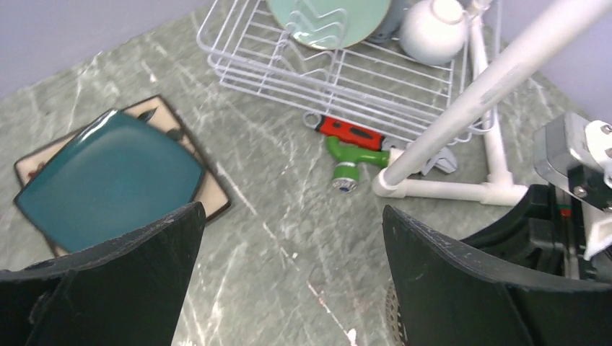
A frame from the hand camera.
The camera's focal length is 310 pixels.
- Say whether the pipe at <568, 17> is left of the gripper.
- no
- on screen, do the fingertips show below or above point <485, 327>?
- above
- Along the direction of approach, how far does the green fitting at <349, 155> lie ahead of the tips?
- 9.3 inches
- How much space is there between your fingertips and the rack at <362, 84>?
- 16.5 inches
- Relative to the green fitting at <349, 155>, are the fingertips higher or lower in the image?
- lower
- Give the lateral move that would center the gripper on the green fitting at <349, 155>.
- 2.7 inches right
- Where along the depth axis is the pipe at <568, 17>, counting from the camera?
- 6.8 inches
